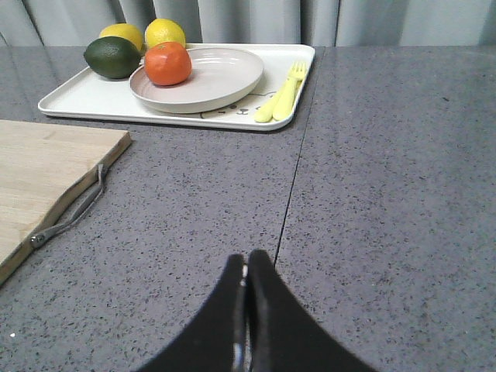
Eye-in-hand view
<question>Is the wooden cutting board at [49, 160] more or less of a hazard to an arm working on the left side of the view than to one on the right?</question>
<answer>More</answer>
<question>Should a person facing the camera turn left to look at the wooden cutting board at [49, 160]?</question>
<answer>No</answer>
